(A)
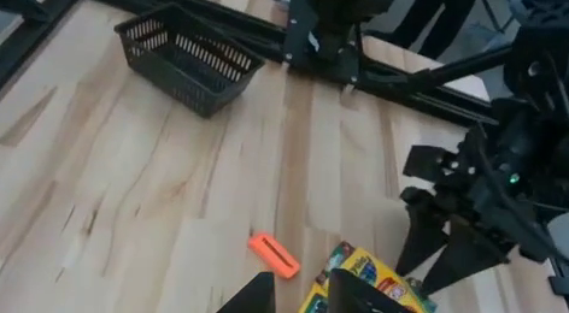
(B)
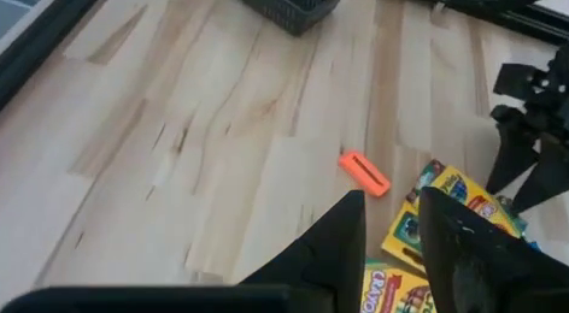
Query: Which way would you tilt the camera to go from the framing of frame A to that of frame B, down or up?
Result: down
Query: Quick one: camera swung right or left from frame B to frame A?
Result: right
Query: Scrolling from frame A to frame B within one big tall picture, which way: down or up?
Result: down
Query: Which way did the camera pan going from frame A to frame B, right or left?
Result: left
